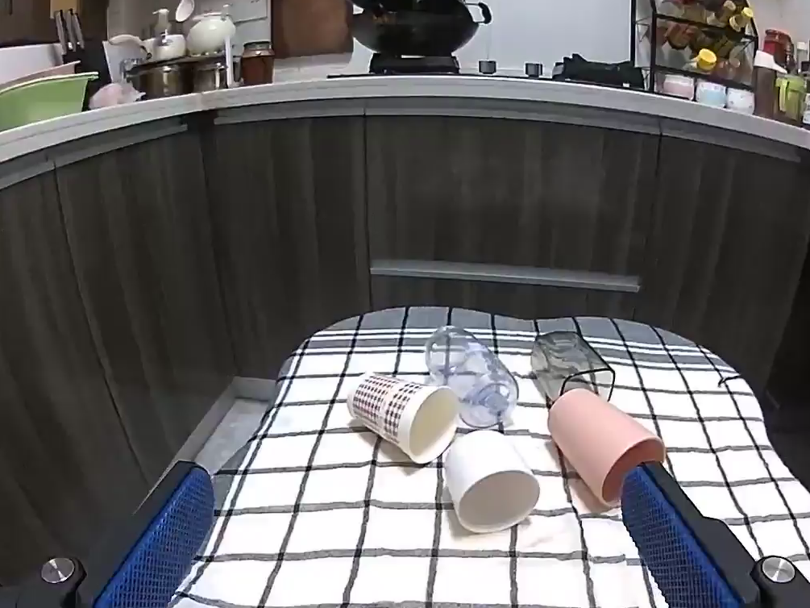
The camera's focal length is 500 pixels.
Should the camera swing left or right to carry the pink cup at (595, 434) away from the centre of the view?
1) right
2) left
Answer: 2
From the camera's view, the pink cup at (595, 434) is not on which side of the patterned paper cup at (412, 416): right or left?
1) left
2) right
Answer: 1
